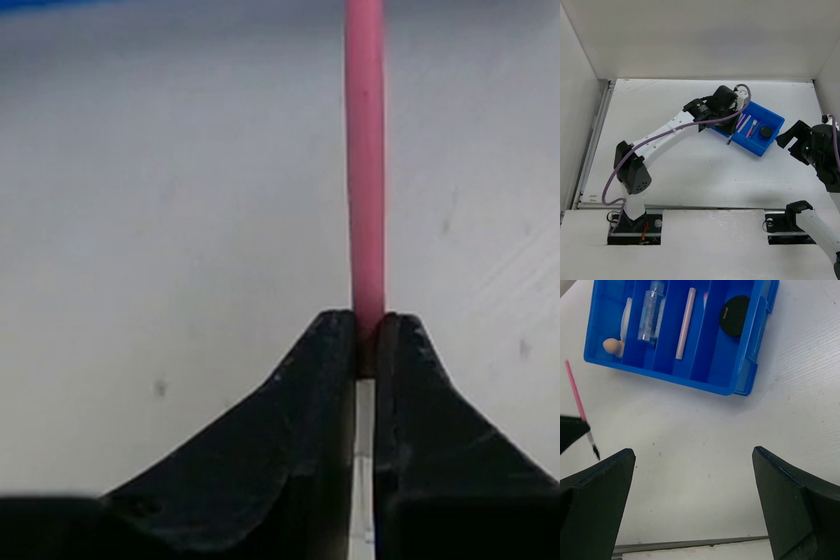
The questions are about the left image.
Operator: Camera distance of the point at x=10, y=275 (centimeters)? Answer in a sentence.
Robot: In camera coordinates, the point at x=10, y=275 has a depth of 34.2 centimeters.
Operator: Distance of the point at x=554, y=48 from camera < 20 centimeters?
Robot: No
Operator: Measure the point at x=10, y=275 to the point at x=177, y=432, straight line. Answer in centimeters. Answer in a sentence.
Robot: The direct distance between the point at x=10, y=275 and the point at x=177, y=432 works out to 8.4 centimeters.
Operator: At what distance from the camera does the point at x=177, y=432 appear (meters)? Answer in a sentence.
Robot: In camera coordinates, the point at x=177, y=432 has a depth of 0.360 meters.
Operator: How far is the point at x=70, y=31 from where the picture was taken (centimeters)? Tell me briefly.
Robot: The point at x=70, y=31 is at a depth of 32.5 centimeters.
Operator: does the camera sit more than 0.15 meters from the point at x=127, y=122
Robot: Yes
